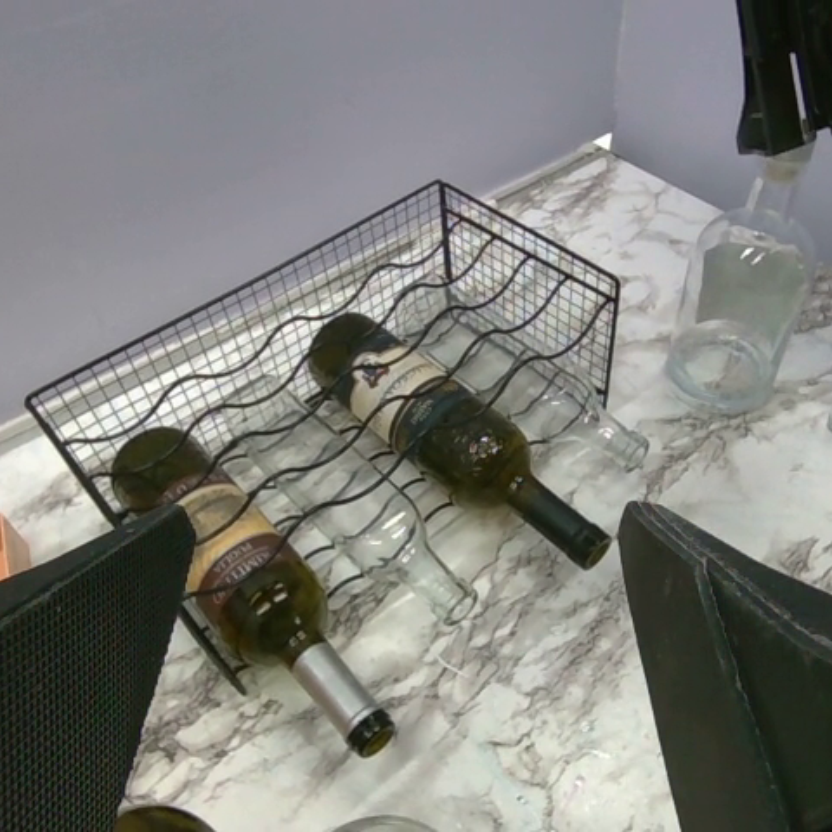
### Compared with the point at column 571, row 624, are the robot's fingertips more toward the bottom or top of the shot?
top

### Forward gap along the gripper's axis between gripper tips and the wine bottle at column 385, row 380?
31.7 centimetres

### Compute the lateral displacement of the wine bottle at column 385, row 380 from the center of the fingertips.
3.2 centimetres to the left

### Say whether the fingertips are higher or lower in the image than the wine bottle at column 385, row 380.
lower

